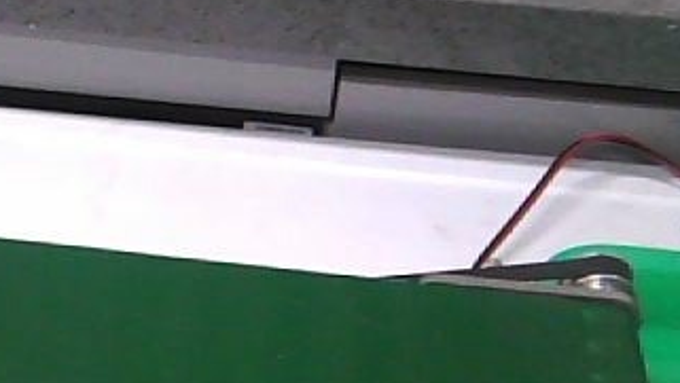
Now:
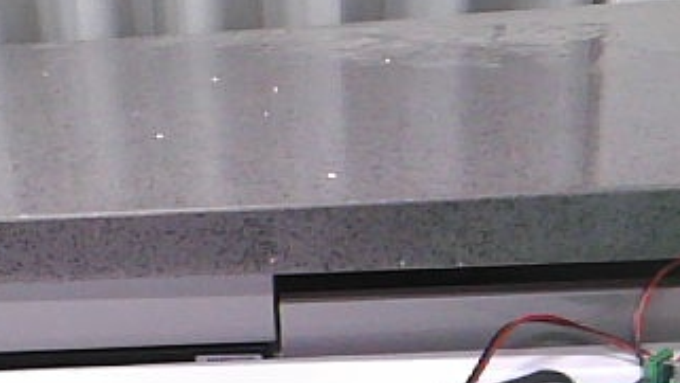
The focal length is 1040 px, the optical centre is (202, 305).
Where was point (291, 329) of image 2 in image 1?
[348, 107]
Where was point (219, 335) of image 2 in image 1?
[271, 103]
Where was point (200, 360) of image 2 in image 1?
[248, 128]
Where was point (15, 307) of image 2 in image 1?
[63, 48]
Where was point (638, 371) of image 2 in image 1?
out of view
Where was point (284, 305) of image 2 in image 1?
[345, 84]
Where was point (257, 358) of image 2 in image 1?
[308, 134]
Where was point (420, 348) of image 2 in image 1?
[477, 144]
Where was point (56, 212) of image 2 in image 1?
out of view
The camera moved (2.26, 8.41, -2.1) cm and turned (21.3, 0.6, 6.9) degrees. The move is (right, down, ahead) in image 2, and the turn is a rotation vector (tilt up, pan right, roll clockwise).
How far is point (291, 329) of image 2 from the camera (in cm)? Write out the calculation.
Match in image 1: (348, 107)
Lens distortion: small
With the camera's turn undone = (348, 107) rotated by (-21.3, -0.6, -6.9) degrees = (335, 482)
Disparity in y = 482 − 329 = 153 px
Pixels from centre = 482 − 305 = 177 px
Depth = (focal length × move down − pixels from centre × move ahead) ÷ disparity = (1040 × 8.41 − 177 × (-2.1)) ÷ 153 = (8746.4 − (-371.7)) ÷ 153 = 9118.1 ÷ 153 = 59.6 cm
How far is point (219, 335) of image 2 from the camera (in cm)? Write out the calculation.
Match in image 1: (271, 103)
Lens distortion: small
With the camera's turn undone = (271, 103) rotated by (-21.3, -0.6, -6.9) degrees = (259, 487)
Disparity in y = 487 − 335 = 152 px
Pixels from centre = 487 − 305 = 182 px
Depth = (focal length × move down − pixels from centre × move ahead) ÷ disparity = (1040 × 8.41 − 182 × (-2.1)) ÷ 152 = (8746.4 − (-382.2)) ÷ 152 = 9128.6 ÷ 152 = 60.1 cm
